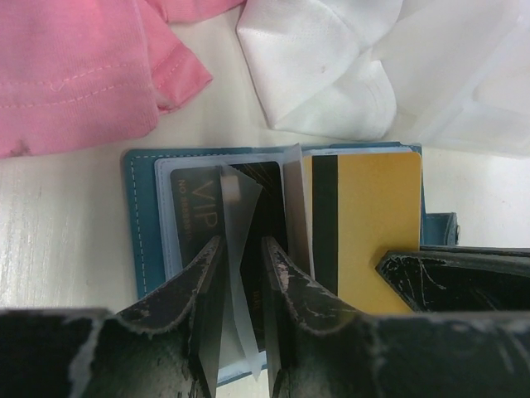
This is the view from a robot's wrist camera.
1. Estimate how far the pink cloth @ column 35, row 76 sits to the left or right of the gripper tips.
2.2 in to the left.
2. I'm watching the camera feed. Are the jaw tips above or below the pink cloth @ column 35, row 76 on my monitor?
Below.
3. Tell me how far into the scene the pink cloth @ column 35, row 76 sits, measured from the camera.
3.8 in.
